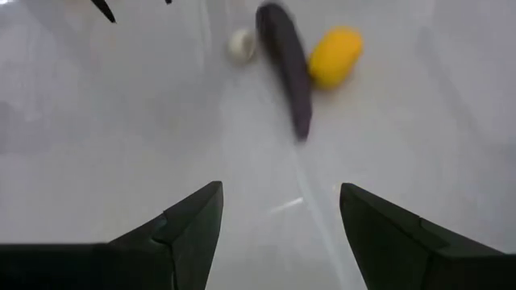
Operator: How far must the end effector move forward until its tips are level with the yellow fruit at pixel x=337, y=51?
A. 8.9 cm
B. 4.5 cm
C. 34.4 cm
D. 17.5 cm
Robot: D
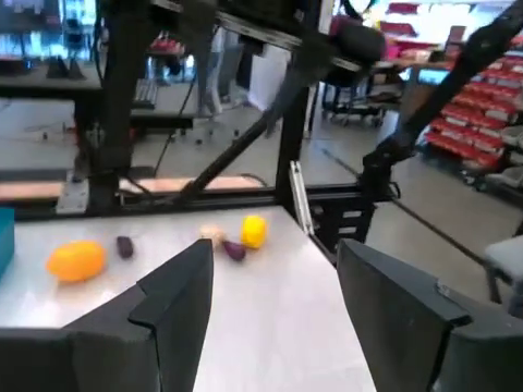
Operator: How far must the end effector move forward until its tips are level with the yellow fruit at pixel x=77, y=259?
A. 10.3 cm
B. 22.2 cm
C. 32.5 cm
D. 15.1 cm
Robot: C
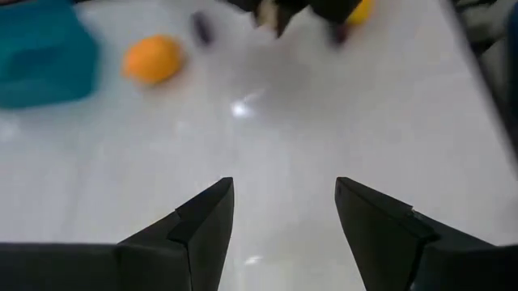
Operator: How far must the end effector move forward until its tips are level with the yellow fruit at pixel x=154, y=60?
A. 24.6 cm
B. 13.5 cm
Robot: A
